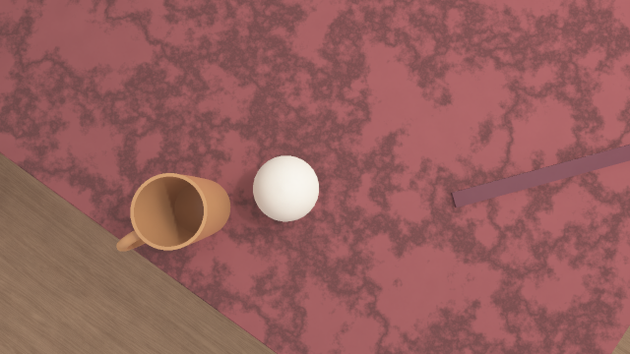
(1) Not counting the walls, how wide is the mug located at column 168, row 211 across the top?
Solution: 6.4 centimetres
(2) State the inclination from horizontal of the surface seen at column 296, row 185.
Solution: 23 deg
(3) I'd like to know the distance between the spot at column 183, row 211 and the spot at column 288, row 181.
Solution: 14.9 centimetres
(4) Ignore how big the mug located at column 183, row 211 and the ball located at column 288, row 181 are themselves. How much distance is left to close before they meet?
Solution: 3.5 centimetres
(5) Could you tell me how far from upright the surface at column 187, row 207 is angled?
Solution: 90 deg
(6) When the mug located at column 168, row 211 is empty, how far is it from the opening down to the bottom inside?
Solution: 8.8 centimetres
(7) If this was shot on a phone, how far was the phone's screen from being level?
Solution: 3 deg
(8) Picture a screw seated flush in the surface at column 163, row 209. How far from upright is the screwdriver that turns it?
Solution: 89 deg
